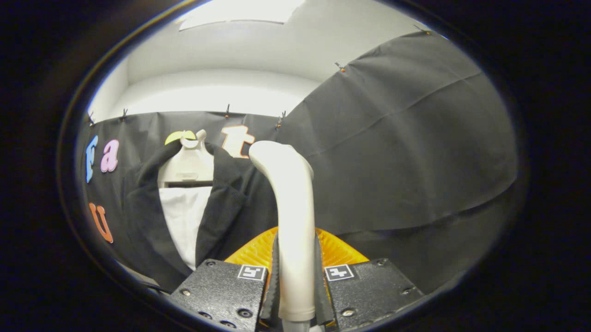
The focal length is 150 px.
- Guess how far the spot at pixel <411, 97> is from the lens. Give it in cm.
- Around 27.3 cm
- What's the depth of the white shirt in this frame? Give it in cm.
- Around 18.3 cm
